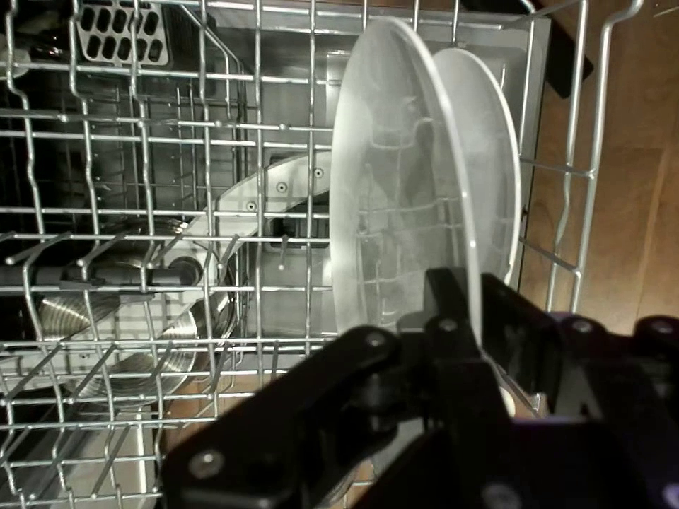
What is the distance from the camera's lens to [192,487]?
0.265 ft

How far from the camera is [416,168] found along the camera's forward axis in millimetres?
206

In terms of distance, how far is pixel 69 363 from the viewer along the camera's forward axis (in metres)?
0.48

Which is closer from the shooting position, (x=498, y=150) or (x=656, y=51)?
(x=498, y=150)

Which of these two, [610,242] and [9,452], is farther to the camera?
[610,242]

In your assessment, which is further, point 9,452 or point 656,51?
point 656,51

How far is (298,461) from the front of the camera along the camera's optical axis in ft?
0.29

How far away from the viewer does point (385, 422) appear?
0.12 m

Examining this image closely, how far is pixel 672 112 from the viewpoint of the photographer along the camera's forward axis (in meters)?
1.04

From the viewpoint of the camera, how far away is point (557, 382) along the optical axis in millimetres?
105

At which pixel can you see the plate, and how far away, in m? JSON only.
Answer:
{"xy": [390, 190], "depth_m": 0.235}

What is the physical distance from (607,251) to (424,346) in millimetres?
1153

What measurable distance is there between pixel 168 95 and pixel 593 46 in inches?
31.23

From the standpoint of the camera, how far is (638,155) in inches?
41.75

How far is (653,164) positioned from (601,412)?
1182mm

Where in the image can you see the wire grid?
(260, 142)

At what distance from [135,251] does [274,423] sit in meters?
0.39

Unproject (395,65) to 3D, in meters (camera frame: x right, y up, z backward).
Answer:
(0.022, 0.074, -0.201)

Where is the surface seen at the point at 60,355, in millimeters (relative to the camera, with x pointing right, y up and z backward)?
(-244, -89, -475)
